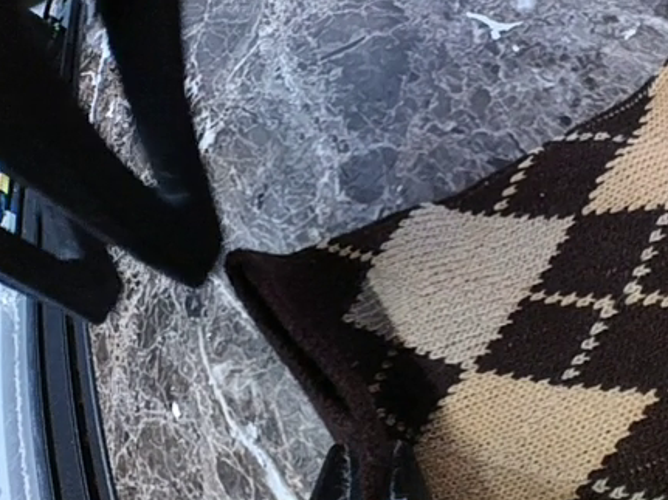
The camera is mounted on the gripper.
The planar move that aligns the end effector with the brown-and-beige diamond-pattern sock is 0.039 meters right and 0.031 meters up.
